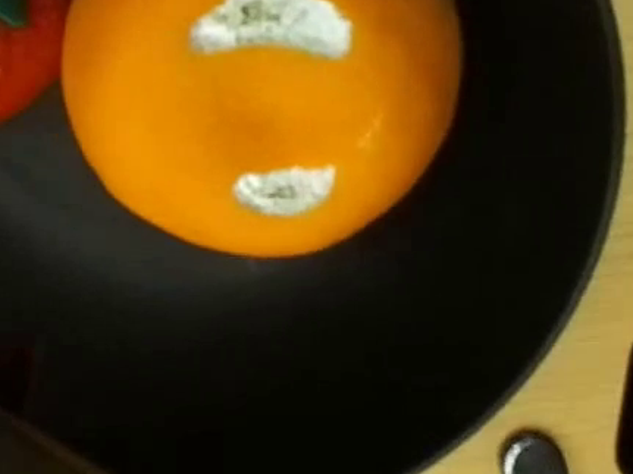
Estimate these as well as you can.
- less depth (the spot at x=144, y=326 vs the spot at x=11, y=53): spot at x=11, y=53
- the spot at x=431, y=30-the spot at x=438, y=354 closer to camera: spot at x=431, y=30
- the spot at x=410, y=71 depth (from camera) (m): 0.189
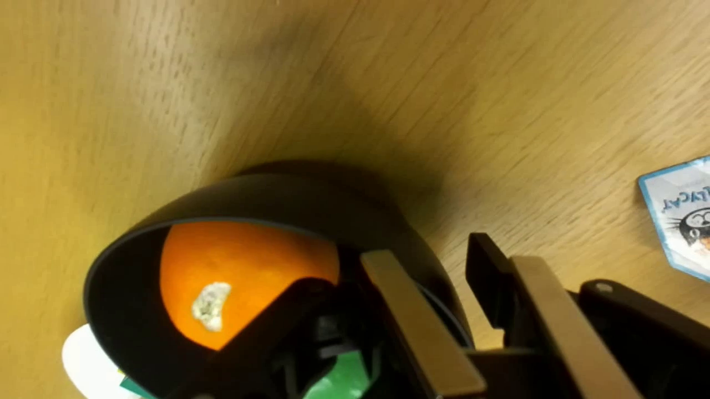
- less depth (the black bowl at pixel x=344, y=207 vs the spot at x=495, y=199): black bowl at pixel x=344, y=207
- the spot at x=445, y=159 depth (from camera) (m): 0.174
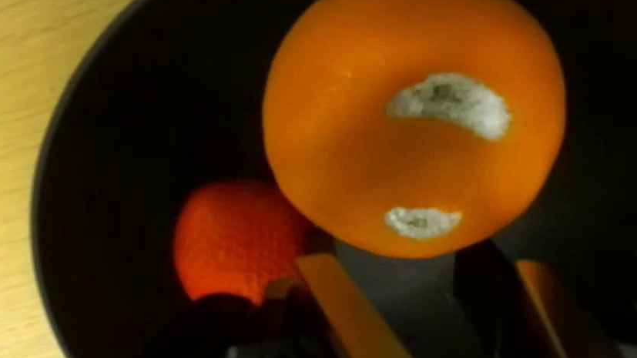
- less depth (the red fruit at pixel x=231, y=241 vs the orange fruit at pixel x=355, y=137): orange fruit
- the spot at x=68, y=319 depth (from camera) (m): 0.145
